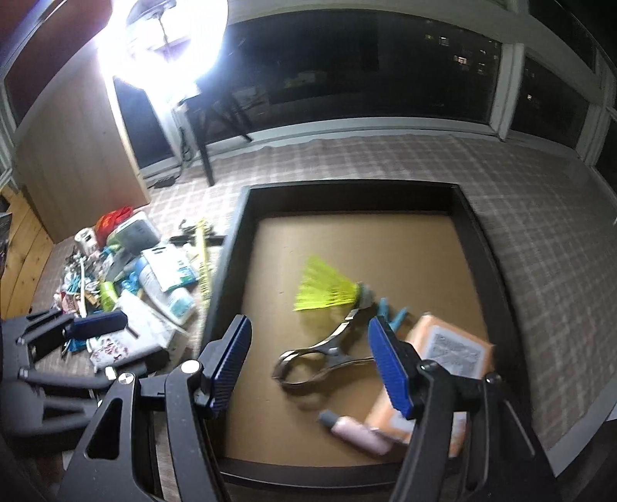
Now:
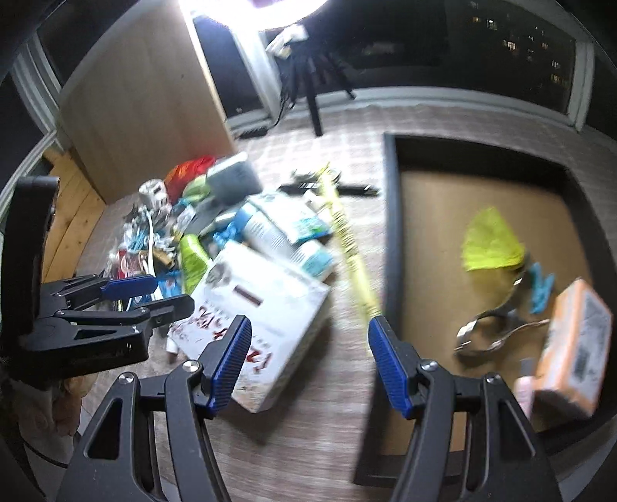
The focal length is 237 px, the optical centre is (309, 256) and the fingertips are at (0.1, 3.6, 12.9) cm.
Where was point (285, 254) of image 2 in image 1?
[160, 299]
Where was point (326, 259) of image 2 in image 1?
[187, 303]
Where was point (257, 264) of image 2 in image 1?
[138, 308]
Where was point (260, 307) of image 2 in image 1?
[137, 340]
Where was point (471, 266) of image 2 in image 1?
[298, 307]
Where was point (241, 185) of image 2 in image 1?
[142, 238]
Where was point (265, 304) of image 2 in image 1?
[140, 338]
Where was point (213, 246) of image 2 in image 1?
[123, 291]
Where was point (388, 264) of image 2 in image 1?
[209, 310]
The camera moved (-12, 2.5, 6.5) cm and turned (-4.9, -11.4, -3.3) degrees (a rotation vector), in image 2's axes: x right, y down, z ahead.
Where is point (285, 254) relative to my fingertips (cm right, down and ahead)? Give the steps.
In image 1: (160, 299)
Lens distortion: too large to triangulate
Depth by eye ≈ 24.3 cm
Right of the camera = (x − centre x) × depth / focal length = (285 − 309) × 24.3 / 237 = -2.5 cm
Down from the camera = (y − centre y) × depth / focal length = (254 − 256) × 24.3 / 237 = -0.2 cm
Offset = (right, down, depth) − fingertips = (-2.5, -0.2, 24.3) − (0.1, 3.6, 12.9) = (-2.6, -3.8, 11.4) cm
Between the fingers? no
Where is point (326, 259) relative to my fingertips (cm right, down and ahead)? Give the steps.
In image 1: (187, 303)
Lens distortion: too large to triangulate
Depth by eye ≈ 23.6 cm
Right of the camera = (x − centre x) × depth / focal length = (326 − 309) × 23.6 / 237 = 1.7 cm
Down from the camera = (y − centre y) × depth / focal length = (259 − 256) × 23.6 / 237 = 0.3 cm
Offset = (right, down, depth) − fingertips = (1.7, 0.3, 23.6) − (0.1, 3.6, 12.9) = (1.6, -3.3, 10.7) cm
Between the fingers? no
